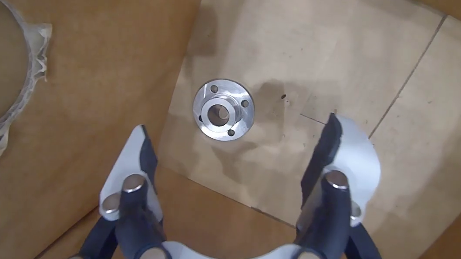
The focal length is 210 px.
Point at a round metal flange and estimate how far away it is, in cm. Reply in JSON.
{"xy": [223, 106], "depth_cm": 18.2}
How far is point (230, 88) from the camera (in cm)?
17.9
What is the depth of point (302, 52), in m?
0.166
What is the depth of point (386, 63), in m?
0.156
